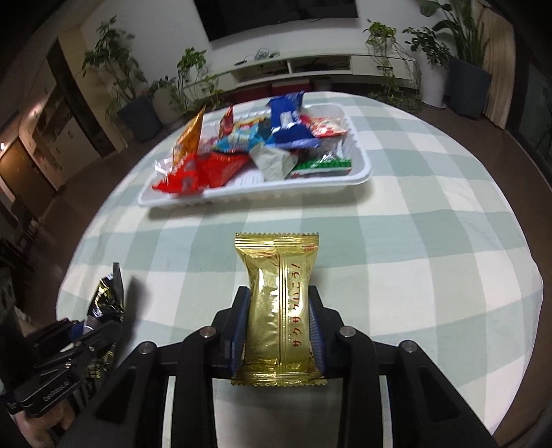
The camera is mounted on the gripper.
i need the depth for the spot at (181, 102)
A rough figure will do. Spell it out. One hundred sixty-two centimetres.
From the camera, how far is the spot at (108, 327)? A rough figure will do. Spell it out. Thirteen centimetres.
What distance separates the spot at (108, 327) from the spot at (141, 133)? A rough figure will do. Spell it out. Two hundred fifty-four centimetres.
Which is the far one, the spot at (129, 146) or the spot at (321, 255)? The spot at (129, 146).
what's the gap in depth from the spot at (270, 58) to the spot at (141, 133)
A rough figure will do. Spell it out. Fifty-three centimetres.
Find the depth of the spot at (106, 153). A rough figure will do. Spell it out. Two hundred twenty centimetres.
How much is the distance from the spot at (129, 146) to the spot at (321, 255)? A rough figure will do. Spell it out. Three hundred two centimetres.
